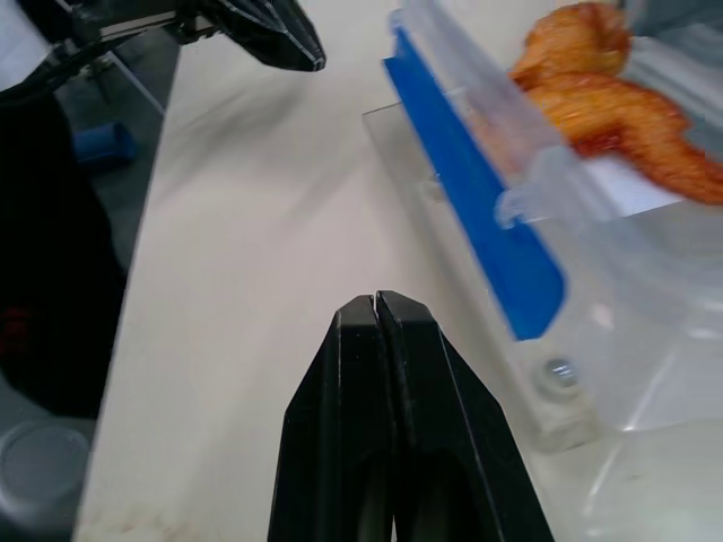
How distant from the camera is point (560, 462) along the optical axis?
0.450 ft

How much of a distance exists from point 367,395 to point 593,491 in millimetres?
108

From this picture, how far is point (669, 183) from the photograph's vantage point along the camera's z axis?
173 millimetres

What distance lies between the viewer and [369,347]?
0.071 meters

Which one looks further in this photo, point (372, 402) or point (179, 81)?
point (179, 81)

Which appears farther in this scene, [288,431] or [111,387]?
[111,387]

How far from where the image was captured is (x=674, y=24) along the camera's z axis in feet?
0.768

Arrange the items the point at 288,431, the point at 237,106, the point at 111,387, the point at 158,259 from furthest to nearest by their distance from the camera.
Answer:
1. the point at 237,106
2. the point at 158,259
3. the point at 111,387
4. the point at 288,431

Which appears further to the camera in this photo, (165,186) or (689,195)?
(165,186)

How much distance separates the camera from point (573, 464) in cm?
13.6

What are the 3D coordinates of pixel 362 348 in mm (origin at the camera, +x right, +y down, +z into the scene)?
(1, 13, 71)

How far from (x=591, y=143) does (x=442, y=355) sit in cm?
16.0

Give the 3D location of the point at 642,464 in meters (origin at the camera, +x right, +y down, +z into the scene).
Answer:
(0.086, 0.059, 0.132)

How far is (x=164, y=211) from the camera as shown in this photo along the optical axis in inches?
10.95

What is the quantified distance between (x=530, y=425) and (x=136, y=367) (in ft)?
0.546

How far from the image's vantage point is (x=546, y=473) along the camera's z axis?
13.6cm

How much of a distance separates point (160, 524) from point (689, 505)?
0.164 meters

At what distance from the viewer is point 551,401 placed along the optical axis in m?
0.147

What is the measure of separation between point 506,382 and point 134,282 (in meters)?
0.195

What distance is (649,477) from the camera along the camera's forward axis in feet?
0.426

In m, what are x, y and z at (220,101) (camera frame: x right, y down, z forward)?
(-0.109, -0.136, 0.361)

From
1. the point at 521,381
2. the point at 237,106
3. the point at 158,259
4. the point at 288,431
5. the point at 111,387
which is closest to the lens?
the point at 288,431
